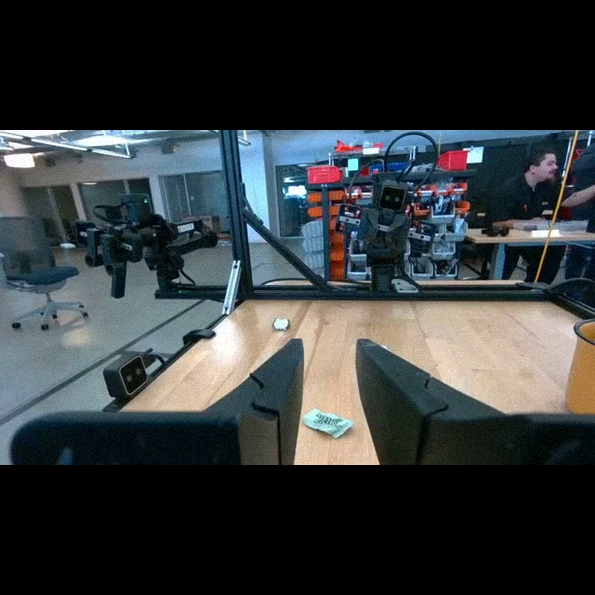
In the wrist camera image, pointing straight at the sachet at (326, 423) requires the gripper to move down.
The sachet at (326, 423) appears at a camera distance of 34 cm.
